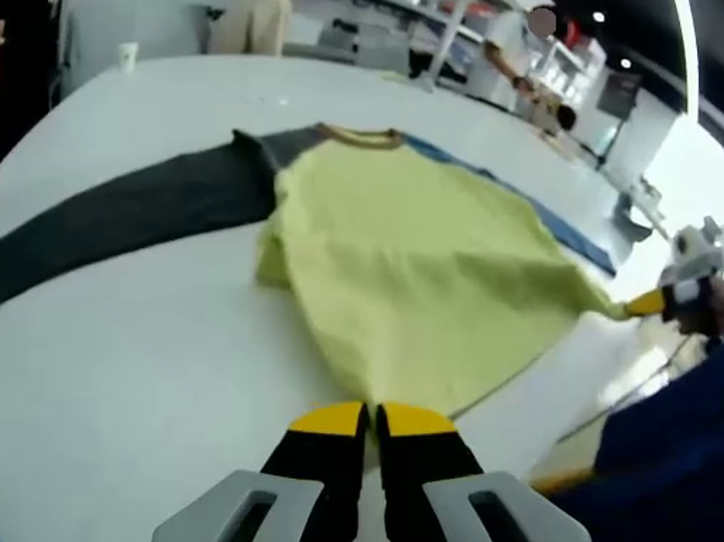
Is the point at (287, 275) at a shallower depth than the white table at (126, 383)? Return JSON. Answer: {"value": false}
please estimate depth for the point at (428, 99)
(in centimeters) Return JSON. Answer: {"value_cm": 83.9}
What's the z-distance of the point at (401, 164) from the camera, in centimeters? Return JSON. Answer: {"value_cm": 37.3}
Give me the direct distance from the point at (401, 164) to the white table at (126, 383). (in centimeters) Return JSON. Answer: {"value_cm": 37.1}
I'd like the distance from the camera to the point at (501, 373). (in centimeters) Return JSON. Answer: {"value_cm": 19.0}
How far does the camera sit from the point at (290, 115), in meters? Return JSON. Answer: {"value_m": 0.413}
